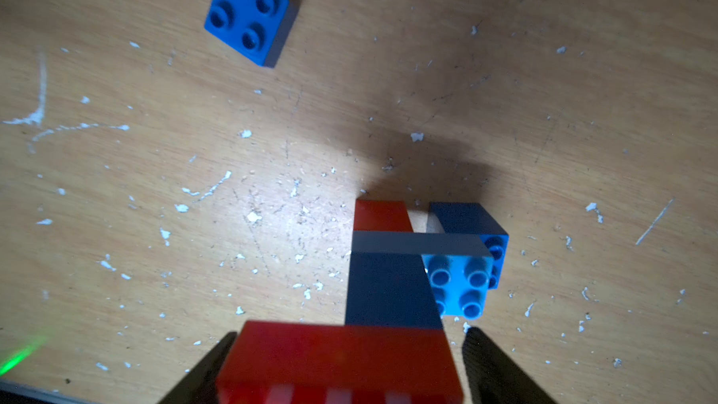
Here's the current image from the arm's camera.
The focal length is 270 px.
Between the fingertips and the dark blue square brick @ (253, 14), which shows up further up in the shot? The dark blue square brick @ (253, 14).
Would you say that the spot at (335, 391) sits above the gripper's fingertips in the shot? No.
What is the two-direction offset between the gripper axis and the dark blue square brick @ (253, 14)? Left 45 mm, then up 102 mm.
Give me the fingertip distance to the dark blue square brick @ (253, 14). 139 mm.
